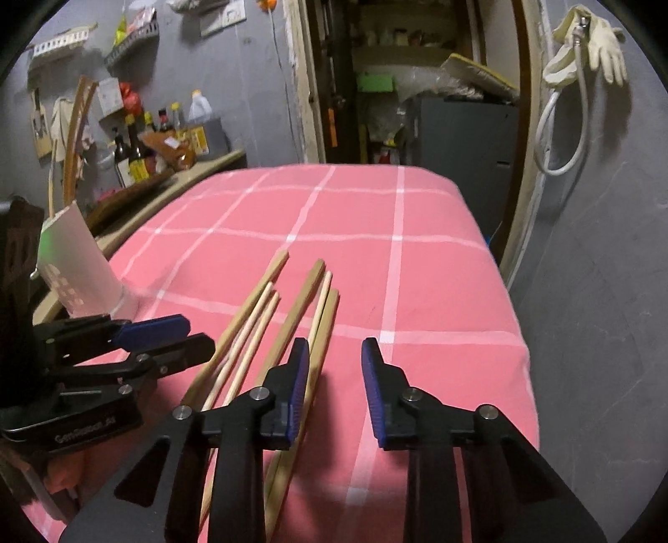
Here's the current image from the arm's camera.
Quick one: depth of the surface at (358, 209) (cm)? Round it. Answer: about 28 centimeters
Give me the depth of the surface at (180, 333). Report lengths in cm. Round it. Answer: about 16 centimeters
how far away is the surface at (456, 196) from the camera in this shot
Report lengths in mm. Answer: about 301 millimeters
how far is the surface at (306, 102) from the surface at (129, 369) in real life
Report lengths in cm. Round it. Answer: about 77 centimeters
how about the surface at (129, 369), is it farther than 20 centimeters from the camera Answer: no
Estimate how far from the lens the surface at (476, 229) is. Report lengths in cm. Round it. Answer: about 24 centimeters
